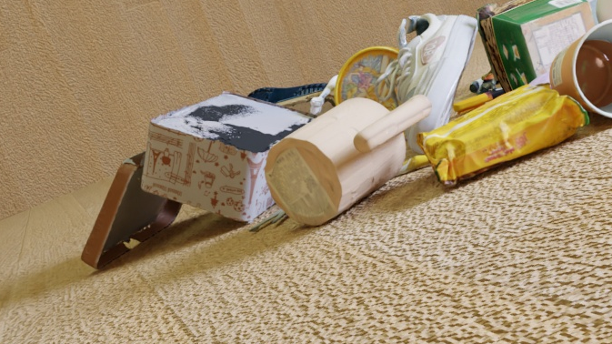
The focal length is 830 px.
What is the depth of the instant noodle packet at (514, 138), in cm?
68.2
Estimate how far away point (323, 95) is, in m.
1.026
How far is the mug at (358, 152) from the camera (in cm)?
71.5
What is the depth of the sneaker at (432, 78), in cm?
90.1
